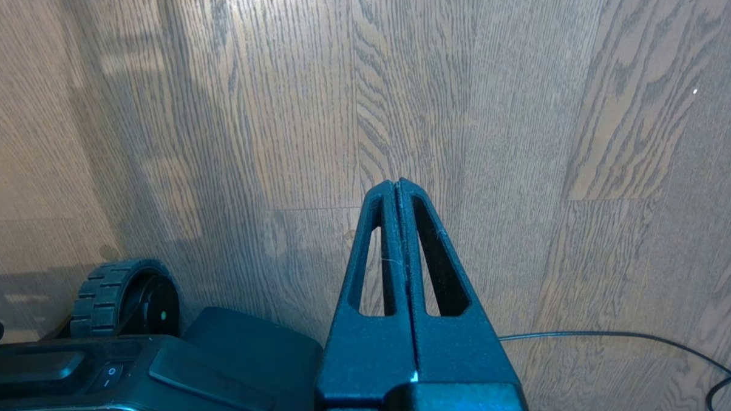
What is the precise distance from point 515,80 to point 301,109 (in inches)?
9.30

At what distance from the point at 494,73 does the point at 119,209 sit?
0.488m

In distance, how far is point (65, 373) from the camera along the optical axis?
13.19 inches

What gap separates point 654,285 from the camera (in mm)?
547

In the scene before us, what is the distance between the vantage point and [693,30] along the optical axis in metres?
0.401

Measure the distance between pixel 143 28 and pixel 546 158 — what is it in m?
0.465

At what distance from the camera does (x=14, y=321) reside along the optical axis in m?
0.591

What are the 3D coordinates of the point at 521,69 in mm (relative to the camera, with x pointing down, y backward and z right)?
(-145, -416, 166)

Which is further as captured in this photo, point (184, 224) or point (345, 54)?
point (184, 224)

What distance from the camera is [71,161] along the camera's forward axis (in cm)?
47.3

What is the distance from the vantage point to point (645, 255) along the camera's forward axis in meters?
0.523

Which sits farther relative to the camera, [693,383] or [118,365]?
[693,383]

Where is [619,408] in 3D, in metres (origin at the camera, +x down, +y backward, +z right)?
(0.350, -0.666, 0.439)

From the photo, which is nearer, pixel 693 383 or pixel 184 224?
pixel 184 224

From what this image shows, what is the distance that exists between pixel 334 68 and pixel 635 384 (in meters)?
0.691

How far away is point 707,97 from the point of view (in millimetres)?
432

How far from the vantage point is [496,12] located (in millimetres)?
392
